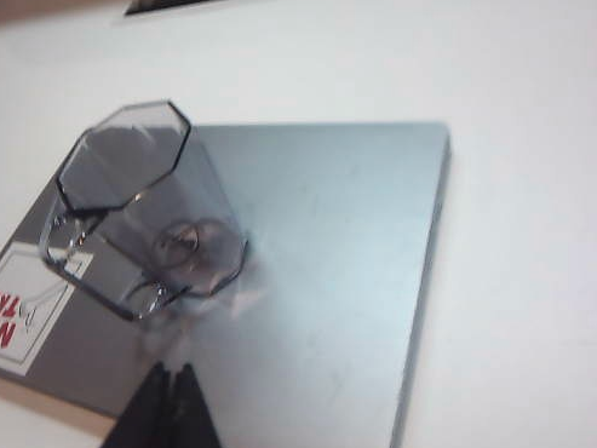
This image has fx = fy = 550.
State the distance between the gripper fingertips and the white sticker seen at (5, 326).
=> 33.5 centimeters
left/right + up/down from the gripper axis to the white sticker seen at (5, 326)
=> 15.1 centimeters to the left, then 21.4 centimeters down
